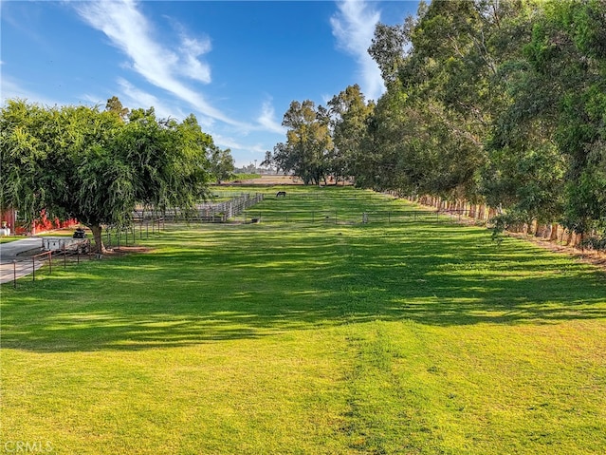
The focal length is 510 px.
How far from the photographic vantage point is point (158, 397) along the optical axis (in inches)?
316

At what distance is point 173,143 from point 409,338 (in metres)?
16.2

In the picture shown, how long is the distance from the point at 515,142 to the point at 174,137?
14881 millimetres

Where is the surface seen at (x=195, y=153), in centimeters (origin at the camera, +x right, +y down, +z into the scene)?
(-514, -354, 2438)

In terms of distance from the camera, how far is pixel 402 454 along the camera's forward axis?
6280 mm

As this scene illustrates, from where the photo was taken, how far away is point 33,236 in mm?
30422

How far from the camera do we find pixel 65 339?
11192mm

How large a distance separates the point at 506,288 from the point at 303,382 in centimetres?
1052

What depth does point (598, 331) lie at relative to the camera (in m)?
11.8

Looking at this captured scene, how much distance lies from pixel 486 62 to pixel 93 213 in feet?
63.3

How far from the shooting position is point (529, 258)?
22.8 metres

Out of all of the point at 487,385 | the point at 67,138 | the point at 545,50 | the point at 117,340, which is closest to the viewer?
the point at 487,385

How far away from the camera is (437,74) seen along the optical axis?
2724cm

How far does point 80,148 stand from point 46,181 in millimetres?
2019

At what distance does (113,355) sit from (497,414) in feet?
23.3

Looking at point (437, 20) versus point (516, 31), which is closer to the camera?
point (516, 31)

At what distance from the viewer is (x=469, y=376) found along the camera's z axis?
352 inches

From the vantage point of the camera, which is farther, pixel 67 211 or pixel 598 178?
pixel 67 211

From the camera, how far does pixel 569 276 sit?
730 inches

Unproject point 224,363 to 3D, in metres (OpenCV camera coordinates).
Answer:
(-1.50, 2.58, 9.67)

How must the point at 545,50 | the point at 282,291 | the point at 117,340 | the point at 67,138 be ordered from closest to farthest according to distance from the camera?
1. the point at 117,340
2. the point at 545,50
3. the point at 282,291
4. the point at 67,138

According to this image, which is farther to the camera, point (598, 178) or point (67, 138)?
point (67, 138)

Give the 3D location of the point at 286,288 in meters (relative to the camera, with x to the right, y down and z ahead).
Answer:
(-0.54, 2.05, 17.14)
